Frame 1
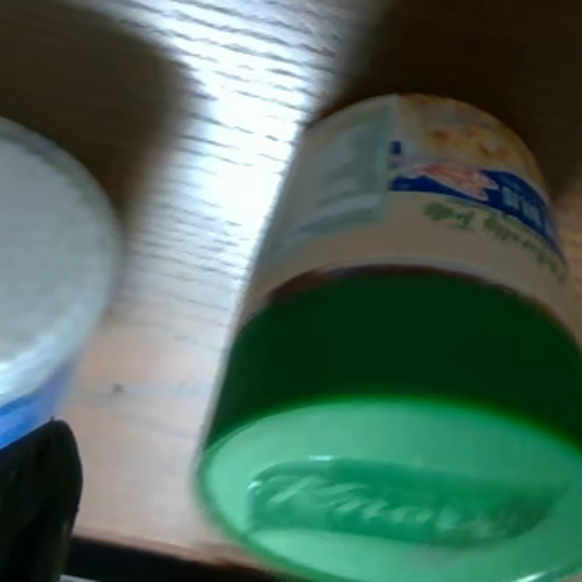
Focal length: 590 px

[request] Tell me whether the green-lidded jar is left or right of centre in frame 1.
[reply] right
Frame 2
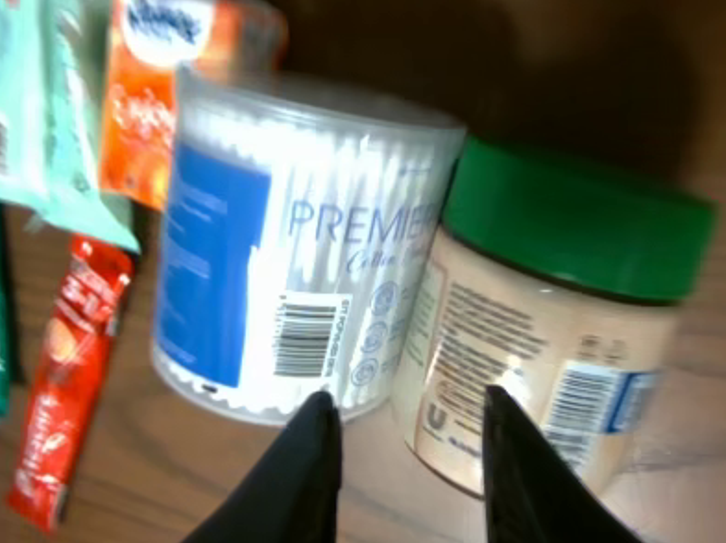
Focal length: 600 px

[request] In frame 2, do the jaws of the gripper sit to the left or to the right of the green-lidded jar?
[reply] left
